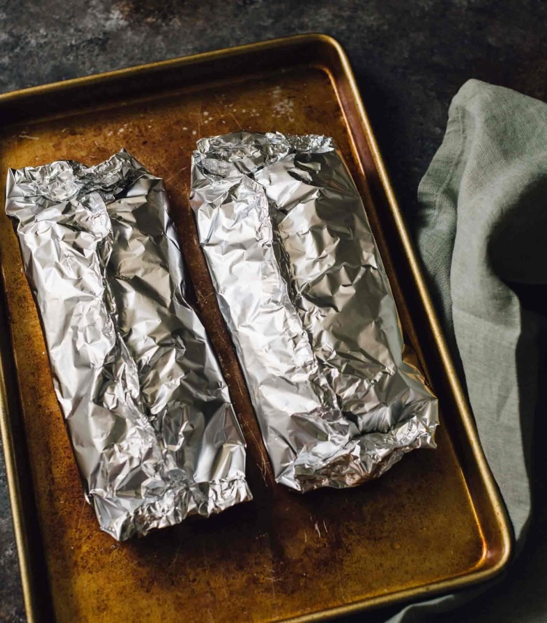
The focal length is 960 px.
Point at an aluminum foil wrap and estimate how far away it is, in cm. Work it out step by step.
Pixel: (127, 344)
Endpoints: (68, 164), (180, 519)
Size in the image = √((180 − 68)² + (519 − 164)²) = 372 px
Physical size ≈ 28.5 cm
Depth = focal length × physical size ÷ size in the image = 960 × 28.5 ÷ 372 = 73.5 cm
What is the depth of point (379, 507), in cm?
74.1
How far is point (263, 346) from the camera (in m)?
0.739
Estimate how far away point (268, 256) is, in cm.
75.4
